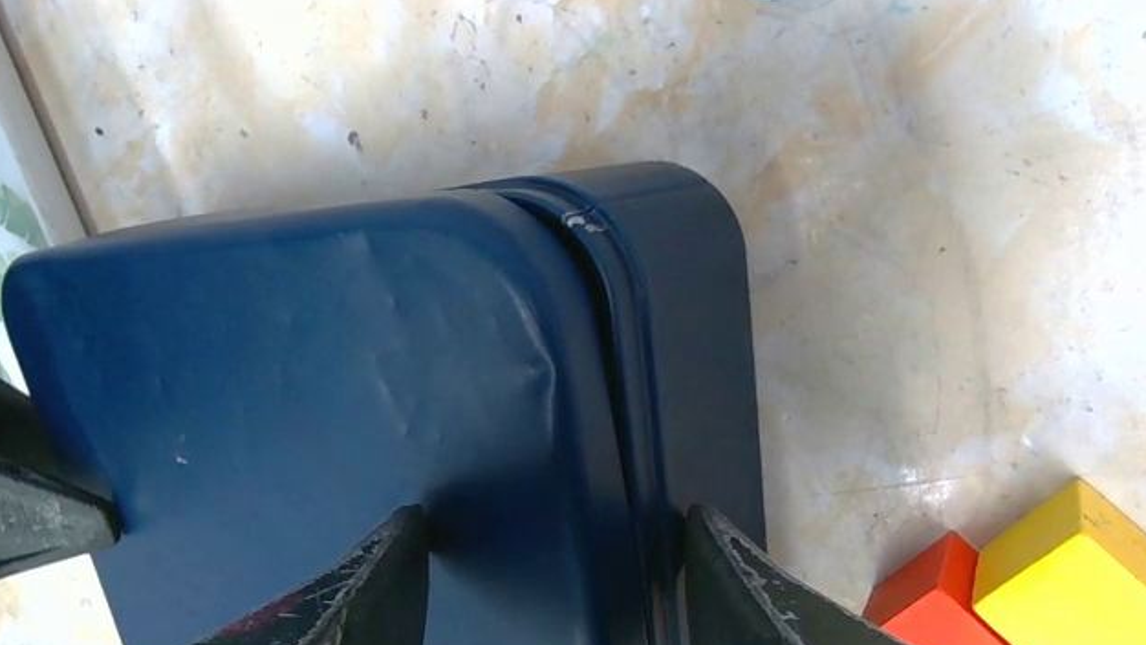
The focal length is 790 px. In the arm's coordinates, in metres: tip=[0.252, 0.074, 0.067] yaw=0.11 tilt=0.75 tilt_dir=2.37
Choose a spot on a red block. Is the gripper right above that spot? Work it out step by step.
Red block: pixel (921, 598)
Going straight down, the gripper lands at: (560, 519)
Offset right in the picture ≈ 0.061 m
Offset up in the picture ≈ -0.016 m
Picture right, in the arm's axes = (cos(yaw), sin(yaw)) = (cos(0.11), sin(0.11)) = (0.994, 0.110)
Picture up, in the arm's axes = (-sin(yaw), cos(yaw)) = (-0.110, 0.994)
Move = offset right × picture right + offset up × picture up = 0.061 × (0.994, 0.110) + (-0.016) × (-0.110, 0.994) = (0.062, -0.009) m
New position = tip + move = (0.252, 0.074) + (0.062, -0.009) = (0.314, 0.065) m
Distance to move = √(0.062² + (-0.009)²) = 0.063 m
Lined up (within 0.02 m)? 0.063 ≥ 0.02, so no
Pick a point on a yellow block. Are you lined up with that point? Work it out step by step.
Yellow block: pixel (1101, 607)
Going straight down, the gripper lands at: (560, 519)
Offset right in the picture ≈ 0.090 m
Offset up in the picture ≈ -0.008 m
Picture right, in the arm's axes = (cos(yaw), sin(yaw)) = (cos(0.11), sin(0.11)) = (0.994, 0.110)
Picture up, in the arm's axes = (-sin(yaw), cos(yaw)) = (-0.110, 0.994)
Move = offset right × picture right + offset up × picture up = 0.090 × (0.994, 0.110) + (-0.008) × (-0.110, 0.994) = (0.090, 0.002) m
New position = tip + move = (0.252, 0.074) + (0.090, 0.002) = (0.342, 0.076) m
Distance to move = √(0.090² + 0.002²) = 0.090 m
Lined up (within 0.02 m)? 0.090 ≥ 0.02, so no
